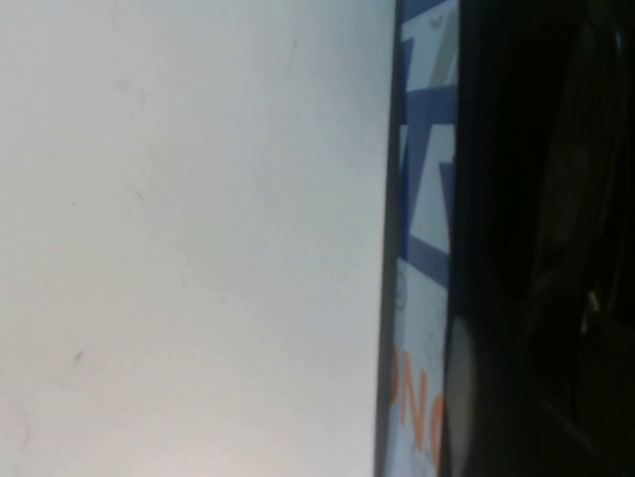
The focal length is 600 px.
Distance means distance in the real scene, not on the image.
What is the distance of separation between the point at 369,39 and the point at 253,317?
0.265ft

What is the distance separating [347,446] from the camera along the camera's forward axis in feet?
0.576

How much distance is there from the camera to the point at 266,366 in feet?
0.551

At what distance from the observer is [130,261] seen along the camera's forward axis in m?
0.158

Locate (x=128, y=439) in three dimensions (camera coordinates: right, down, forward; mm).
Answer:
(-51, 51, 165)

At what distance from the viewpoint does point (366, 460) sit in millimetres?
177

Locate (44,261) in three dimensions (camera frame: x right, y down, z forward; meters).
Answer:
(-0.069, 0.003, 0.154)

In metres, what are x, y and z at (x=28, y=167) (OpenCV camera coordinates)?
(-0.071, -0.021, 0.151)

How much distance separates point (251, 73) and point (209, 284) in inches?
2.23

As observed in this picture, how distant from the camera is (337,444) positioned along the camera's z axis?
175 mm

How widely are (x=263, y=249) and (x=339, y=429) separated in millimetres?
57

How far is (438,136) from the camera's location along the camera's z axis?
5.28 inches

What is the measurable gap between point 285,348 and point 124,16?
0.095 m

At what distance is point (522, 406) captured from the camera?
0.260ft

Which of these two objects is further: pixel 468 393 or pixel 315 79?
pixel 315 79

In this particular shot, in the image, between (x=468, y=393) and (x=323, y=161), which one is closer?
(x=468, y=393)

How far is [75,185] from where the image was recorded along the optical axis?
0.503ft

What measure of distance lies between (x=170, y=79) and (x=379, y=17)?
0.057 m

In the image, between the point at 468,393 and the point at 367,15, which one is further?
the point at 367,15

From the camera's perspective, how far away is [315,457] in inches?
6.86

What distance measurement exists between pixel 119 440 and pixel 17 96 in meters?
0.092
